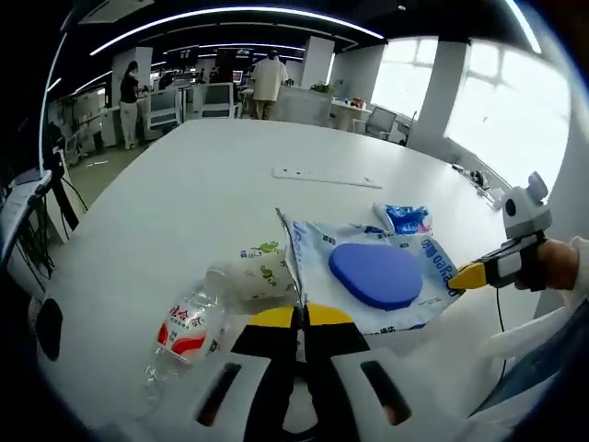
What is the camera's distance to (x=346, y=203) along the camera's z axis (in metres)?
0.397

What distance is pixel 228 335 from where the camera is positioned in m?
0.168

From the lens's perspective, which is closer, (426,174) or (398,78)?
(426,174)

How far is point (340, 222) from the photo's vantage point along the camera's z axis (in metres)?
0.347

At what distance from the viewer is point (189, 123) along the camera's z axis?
0.734m

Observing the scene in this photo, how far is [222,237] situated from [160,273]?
109 millimetres

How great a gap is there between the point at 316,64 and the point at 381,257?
19.207ft

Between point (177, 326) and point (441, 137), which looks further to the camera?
point (441, 137)

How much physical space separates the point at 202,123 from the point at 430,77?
328.6cm

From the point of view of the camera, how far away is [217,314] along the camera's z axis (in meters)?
0.140

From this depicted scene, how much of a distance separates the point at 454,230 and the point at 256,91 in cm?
268.3

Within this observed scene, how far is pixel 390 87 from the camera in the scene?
2982 millimetres

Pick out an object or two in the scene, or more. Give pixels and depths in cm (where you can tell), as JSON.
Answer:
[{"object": "paper cup", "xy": [262, 272], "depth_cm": 18.0}, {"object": "crushed clear water bottle", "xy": [184, 331]}, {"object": "clear plastic bag", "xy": [315, 261]}, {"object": "white table", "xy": [202, 184], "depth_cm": 36.6}, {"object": "tissue packet", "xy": [402, 219], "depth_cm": 35.5}, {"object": "thin white strip", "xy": [322, 175], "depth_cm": 47.7}]

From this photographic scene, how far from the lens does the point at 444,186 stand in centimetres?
66.9

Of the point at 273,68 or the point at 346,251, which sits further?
the point at 273,68

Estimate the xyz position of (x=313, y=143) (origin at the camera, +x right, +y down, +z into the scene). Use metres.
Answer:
(0.045, -0.279, 0.677)

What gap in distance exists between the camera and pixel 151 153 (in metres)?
0.456

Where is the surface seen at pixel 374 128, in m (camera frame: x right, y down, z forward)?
(1.143, -1.419, 2.657)
